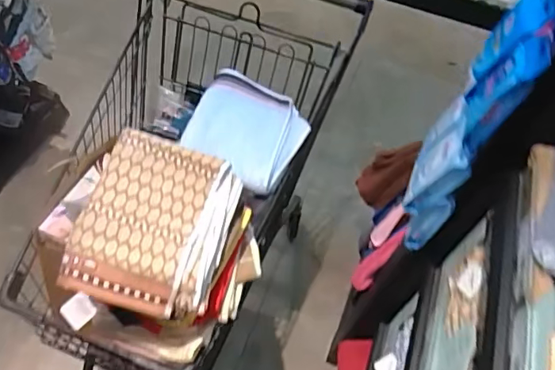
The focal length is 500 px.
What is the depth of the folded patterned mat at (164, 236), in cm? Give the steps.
Edges: (194, 150), (123, 309)
Actual span ≈ 22.4 cm
Apparent span = sqrt((194 - 123)^2 + (309 - 150)^2) = 174 px
Depth = focal length * actual span / apparent span = 500 * 22.4 / 174 = 64.4 cm
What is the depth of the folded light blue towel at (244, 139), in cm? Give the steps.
Edges: (201, 97), (293, 158)
Actual span ≈ 19.2 cm
Apparent span = sqrt((293 - 201)^2 + (158 - 97)^2) = 110 px
Depth = focal length * actual span / apparent span = 500 * 19.2 / 110 = 87.3 cm
